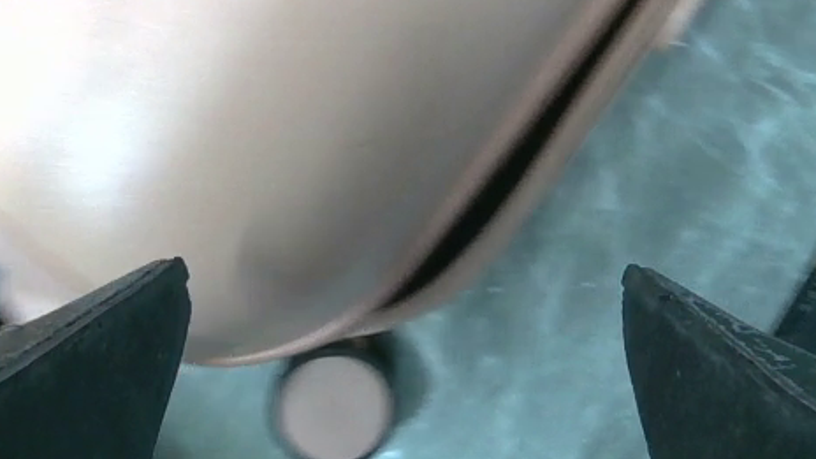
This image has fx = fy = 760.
From the hand's current position, the small wheel at (333, 410) is to the left.
Only counting the approach direction, the small wheel at (333, 410) is forward of the fingertip plane by 4.9 centimeters.
